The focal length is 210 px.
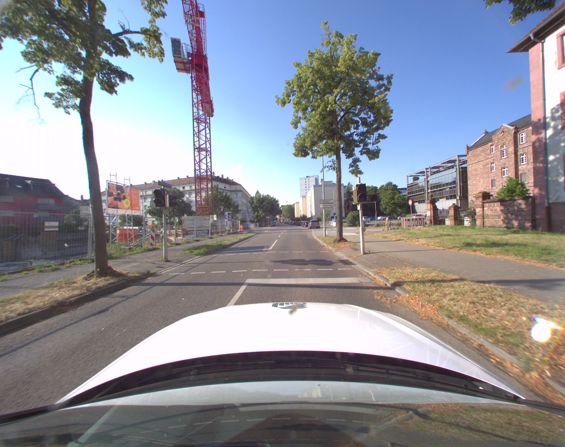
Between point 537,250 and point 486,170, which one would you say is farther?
point 486,170

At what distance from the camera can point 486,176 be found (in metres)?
49.4

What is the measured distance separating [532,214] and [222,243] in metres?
20.1

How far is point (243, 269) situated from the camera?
23.4ft

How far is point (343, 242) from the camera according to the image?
1251cm

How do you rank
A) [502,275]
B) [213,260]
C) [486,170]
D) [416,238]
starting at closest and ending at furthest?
[502,275] < [213,260] < [416,238] < [486,170]

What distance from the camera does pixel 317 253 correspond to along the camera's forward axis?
1015 cm

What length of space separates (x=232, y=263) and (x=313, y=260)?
10.5 feet

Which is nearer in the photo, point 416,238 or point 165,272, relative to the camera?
point 165,272

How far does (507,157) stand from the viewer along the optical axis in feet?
144

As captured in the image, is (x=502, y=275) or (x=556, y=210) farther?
(x=556, y=210)

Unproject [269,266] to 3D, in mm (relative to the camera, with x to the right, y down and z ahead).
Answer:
(-587, 1525, 7346)

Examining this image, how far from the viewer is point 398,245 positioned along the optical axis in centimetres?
1021

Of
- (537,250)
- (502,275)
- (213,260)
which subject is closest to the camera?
(502,275)

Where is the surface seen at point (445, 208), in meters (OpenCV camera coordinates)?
(15.72, -1.31, 20.97)

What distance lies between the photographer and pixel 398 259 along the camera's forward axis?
7.24 metres

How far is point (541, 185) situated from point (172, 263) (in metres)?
20.9

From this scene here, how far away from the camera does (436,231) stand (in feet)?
46.0

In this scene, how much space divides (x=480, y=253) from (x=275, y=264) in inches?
274

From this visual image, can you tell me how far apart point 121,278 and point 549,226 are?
69.2 ft

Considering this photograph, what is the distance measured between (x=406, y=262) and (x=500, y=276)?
7.31 feet

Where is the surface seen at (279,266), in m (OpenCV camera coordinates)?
(-0.26, 1.52, 7.40)

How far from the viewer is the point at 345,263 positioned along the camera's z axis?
7.64 m
